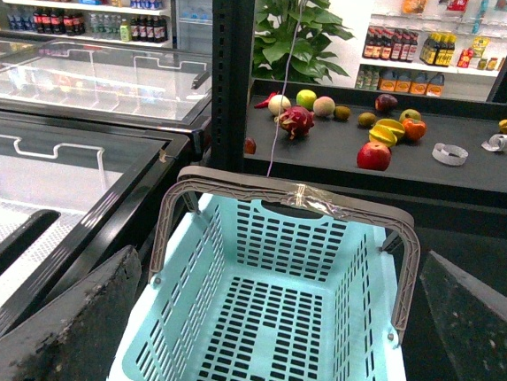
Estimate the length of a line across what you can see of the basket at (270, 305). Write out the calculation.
Actual size: about 29.3 cm
Edge pixels: (150, 282), (409, 303)
Size in pixels = sqrt((409 - 150)^2 + (303 - 282)^2) = 260 px
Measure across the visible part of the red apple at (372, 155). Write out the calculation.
Actual size: about 9.5 cm
Edge pixels: (358, 154), (390, 157)
Size in pixels = sqrt((390 - 358)^2 + (157 - 154)^2) = 32 px
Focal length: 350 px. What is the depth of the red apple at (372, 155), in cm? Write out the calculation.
Depth = focal length * actual size / size in pixels = 350 * 9.5 / 32 = 103.9 cm
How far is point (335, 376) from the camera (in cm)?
50.8
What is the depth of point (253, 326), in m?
0.600
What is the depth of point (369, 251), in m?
0.524
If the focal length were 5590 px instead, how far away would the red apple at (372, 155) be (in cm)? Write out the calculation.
Depth = focal length * actual size / size in pixels = 5590 * 9.5 / 32 = 1659.5 cm
